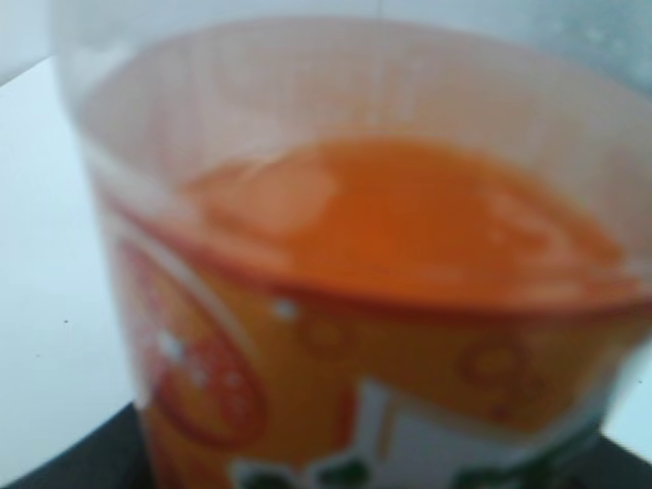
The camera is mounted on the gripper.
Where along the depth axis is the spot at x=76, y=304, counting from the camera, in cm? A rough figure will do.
22 cm.
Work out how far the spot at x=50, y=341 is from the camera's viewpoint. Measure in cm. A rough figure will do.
20 cm.
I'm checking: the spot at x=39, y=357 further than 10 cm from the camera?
Yes.
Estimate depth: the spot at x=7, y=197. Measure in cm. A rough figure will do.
28 cm.
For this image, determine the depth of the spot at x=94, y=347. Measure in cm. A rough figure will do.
20 cm.
